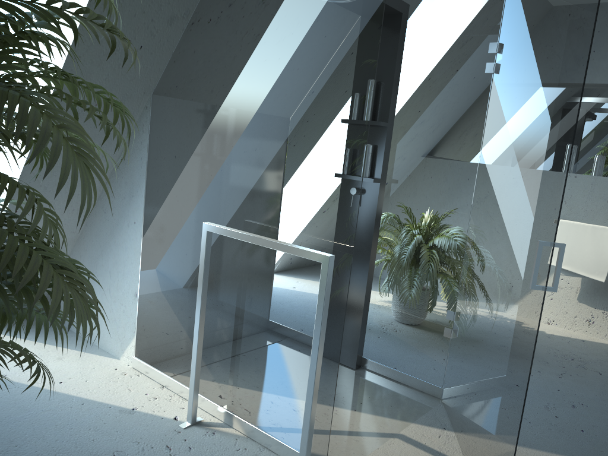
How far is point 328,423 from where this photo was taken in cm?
191

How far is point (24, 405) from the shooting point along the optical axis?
221 cm

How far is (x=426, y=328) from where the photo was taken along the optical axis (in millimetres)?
2744

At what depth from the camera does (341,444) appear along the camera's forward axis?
219 centimetres

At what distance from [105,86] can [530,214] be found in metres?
1.80

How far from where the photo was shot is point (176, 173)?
2.39 metres

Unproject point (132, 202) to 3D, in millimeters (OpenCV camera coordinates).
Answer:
(-853, -128, 2613)

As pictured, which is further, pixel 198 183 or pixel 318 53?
pixel 198 183

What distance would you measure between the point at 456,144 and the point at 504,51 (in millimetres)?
478

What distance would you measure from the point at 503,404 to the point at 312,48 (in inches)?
55.4

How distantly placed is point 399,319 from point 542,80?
1466 mm

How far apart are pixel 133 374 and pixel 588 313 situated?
3.40 metres

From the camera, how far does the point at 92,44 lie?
2.11 metres

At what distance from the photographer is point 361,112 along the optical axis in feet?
5.74

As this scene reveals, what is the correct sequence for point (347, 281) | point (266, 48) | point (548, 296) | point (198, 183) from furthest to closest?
point (548, 296), point (198, 183), point (266, 48), point (347, 281)

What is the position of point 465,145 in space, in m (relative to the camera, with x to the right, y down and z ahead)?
(0.79, -0.40, 2.57)

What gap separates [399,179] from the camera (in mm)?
2797

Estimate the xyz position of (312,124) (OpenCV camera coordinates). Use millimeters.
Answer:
(31, -370, 1883)

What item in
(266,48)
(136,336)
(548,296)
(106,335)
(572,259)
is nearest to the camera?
(266,48)

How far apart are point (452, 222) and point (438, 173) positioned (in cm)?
26

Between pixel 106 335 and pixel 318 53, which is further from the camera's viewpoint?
pixel 106 335

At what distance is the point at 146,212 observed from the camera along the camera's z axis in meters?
2.54

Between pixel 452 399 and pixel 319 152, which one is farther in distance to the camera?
pixel 452 399
